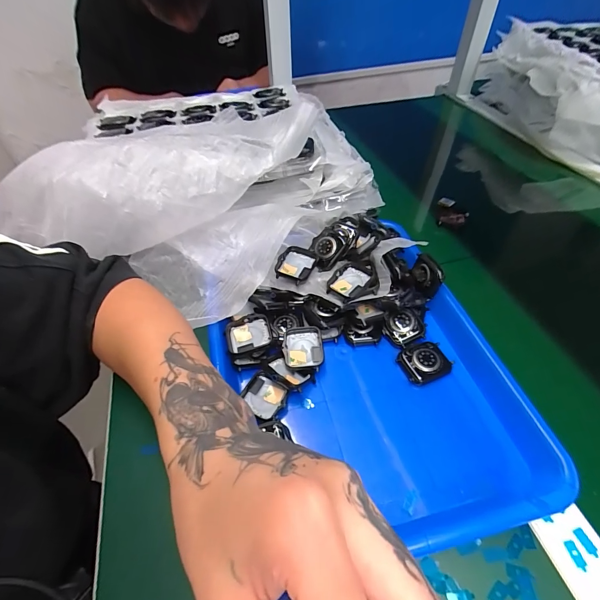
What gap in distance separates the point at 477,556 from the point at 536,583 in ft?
0.120

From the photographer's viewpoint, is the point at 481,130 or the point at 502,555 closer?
the point at 502,555

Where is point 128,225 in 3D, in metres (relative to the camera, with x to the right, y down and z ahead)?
(-0.172, -0.074, 0.335)

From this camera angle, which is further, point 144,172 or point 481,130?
point 481,130

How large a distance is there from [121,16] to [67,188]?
27.75 inches

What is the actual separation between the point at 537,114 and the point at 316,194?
0.500 meters

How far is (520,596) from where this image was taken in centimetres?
21.7

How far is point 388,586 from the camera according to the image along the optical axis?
0.113m

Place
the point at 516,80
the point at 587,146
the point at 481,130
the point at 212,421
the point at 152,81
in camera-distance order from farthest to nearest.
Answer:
the point at 152,81, the point at 481,130, the point at 516,80, the point at 587,146, the point at 212,421

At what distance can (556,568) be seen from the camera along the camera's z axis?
22.7 centimetres

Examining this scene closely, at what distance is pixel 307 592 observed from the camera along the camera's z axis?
100 mm

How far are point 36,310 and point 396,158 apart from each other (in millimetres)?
819

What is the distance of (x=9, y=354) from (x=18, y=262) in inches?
2.62

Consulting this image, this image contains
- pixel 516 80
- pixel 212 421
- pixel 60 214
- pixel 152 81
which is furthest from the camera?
pixel 152 81

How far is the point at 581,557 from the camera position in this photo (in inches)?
8.97

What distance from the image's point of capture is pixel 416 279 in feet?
1.185

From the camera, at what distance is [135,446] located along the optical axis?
283 millimetres

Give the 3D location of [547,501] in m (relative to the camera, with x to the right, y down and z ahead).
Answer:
(0.167, 0.136, 0.226)

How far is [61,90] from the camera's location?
0.967m

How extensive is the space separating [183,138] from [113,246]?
0.133 m

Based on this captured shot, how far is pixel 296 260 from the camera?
37.0 cm

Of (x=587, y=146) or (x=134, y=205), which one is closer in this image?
(x=134, y=205)

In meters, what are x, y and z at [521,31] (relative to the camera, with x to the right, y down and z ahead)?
(0.429, -0.521, 0.650)
